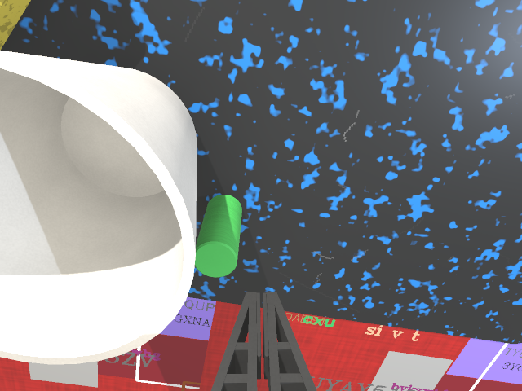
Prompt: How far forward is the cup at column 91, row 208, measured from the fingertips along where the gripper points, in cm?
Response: 5.3 centimeters.

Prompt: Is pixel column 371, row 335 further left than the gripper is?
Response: No.

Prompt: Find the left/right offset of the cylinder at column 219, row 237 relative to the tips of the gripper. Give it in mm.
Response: Left 16 millimeters.

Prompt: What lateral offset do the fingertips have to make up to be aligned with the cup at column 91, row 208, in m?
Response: Left 0.077 meters.

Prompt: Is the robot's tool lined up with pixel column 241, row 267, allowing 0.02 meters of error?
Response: No.

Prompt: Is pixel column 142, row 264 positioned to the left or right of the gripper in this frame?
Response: Left.

